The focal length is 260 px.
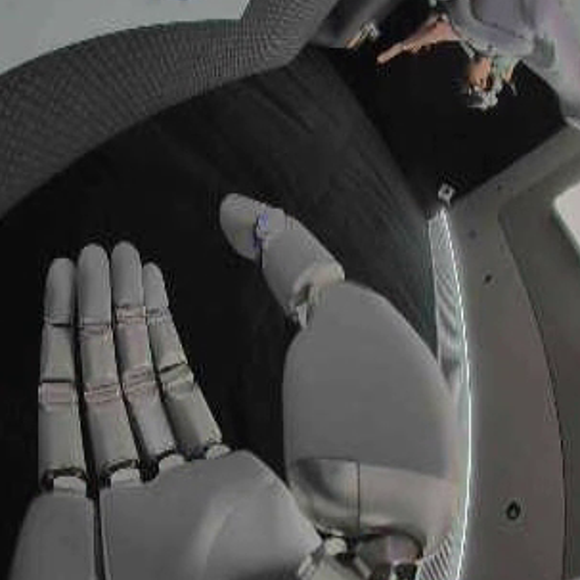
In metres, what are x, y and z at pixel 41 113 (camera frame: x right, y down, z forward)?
(-0.180, -0.115, 0.117)

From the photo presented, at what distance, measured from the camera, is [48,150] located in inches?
5.78

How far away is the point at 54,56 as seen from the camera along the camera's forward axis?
0.100 meters

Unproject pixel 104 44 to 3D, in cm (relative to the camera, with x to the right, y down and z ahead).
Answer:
(-13.6, -16.3, 13.4)

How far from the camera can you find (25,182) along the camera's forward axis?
0.454ft

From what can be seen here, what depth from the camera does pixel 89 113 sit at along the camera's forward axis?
0.170 m

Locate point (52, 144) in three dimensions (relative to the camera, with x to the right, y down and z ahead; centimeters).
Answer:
(-19.9, -10.9, 14.7)

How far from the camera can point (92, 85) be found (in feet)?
0.499

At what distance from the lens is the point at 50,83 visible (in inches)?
4.34

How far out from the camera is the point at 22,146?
0.378 ft

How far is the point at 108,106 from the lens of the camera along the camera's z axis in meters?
0.188

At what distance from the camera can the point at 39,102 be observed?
110 mm
